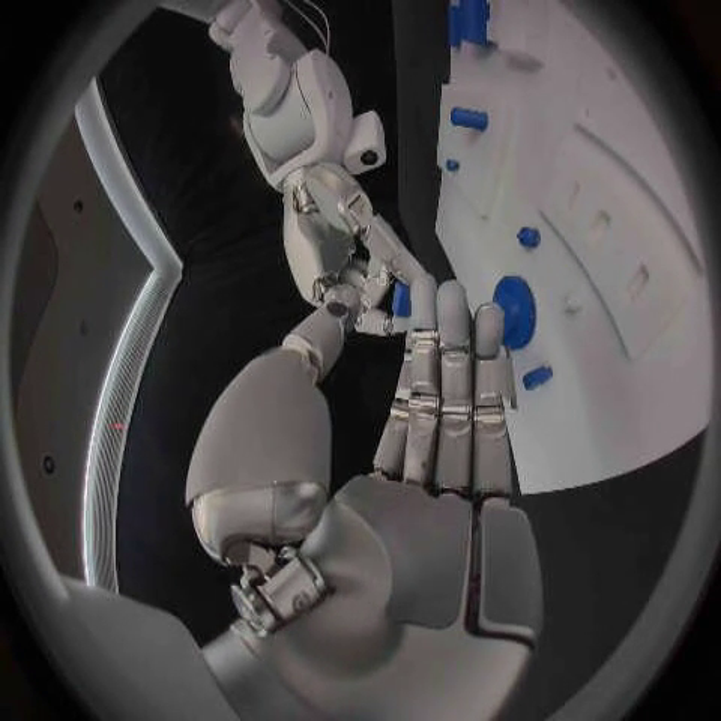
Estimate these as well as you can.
is the surface at column 529, row 254 closer than 10 inches to the camera
Format: JSON Answer: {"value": true}
is the surface at column 194, row 227 closer than 30 inches to the camera
Format: JSON Answer: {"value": false}
is the surface at column 425, row 141 closer than 5 inches to the camera
Format: JSON Answer: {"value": false}
is the gear near column 512, row 308 closer than 3 inches to the camera
Format: JSON Answer: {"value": false}
is the surface at column 520, row 259 closer than 3.2 inches to the camera
Format: JSON Answer: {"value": false}
is the surface at column 491, row 250 closer than 5 inches to the camera
Format: JSON Answer: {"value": false}
the surface at column 536, row 271 or the surface at column 209, row 212 nearer to camera
Format: JSON Answer: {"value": "surface at column 536, row 271"}
